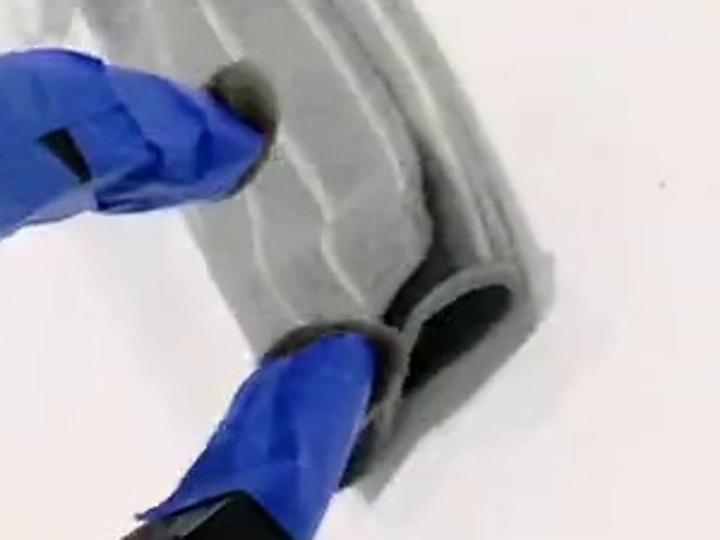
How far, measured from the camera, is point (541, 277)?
0.255m

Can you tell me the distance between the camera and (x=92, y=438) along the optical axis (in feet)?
1.491

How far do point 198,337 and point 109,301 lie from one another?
0.238 ft

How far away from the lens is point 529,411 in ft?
0.846

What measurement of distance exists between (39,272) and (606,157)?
1.083 feet

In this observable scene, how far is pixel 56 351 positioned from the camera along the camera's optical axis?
0.485 m

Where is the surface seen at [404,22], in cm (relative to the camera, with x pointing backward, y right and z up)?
(-29.3, 1.2, 6.7)

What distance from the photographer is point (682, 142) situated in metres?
0.222

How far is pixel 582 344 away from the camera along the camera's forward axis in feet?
0.802

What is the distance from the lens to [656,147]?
22.8 cm

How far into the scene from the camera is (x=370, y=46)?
29.2cm

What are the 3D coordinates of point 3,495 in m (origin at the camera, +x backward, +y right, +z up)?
(-0.528, -0.166, -0.105)

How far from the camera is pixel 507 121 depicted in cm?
26.4

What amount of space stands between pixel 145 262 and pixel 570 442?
221mm

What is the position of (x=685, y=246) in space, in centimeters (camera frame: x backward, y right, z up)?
(-22.2, 6.8, 0.5)

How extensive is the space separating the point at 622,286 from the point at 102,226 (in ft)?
0.893
